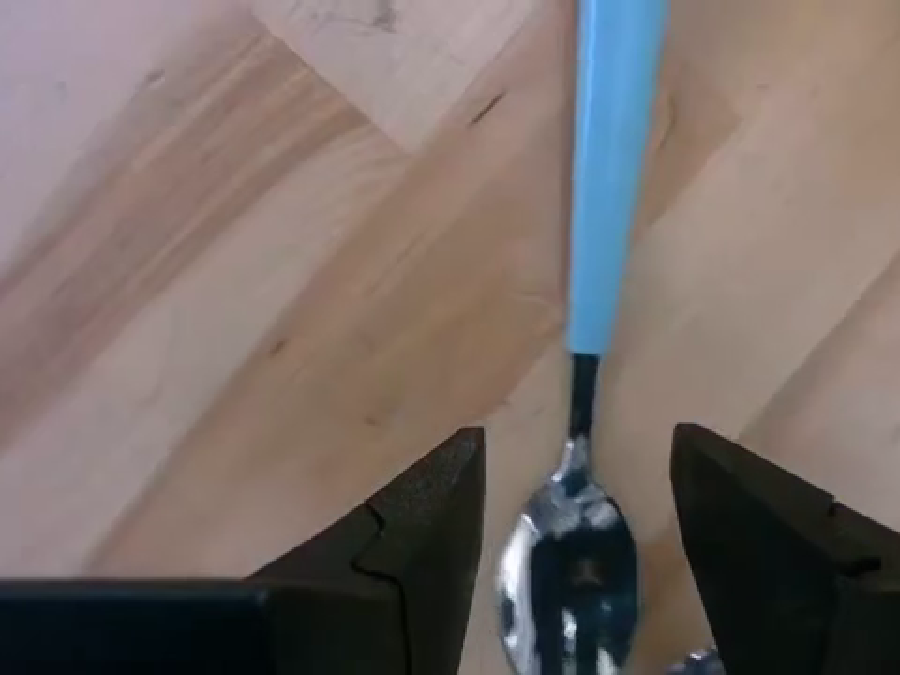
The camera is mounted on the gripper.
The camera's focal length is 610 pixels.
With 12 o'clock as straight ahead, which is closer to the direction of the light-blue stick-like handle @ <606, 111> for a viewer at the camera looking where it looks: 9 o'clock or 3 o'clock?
3 o'clock
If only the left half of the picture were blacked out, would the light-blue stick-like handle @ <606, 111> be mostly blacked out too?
no
